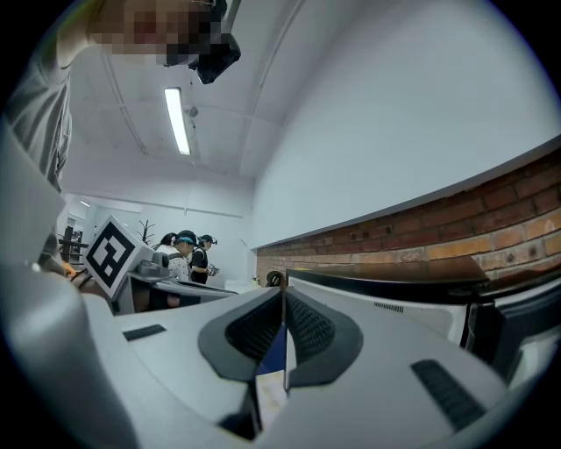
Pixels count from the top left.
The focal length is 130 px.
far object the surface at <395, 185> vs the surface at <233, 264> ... surface at <233, 264>
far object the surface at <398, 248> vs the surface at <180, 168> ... surface at <180, 168>
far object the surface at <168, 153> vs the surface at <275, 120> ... surface at <168, 153>
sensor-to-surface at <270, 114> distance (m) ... 1.55
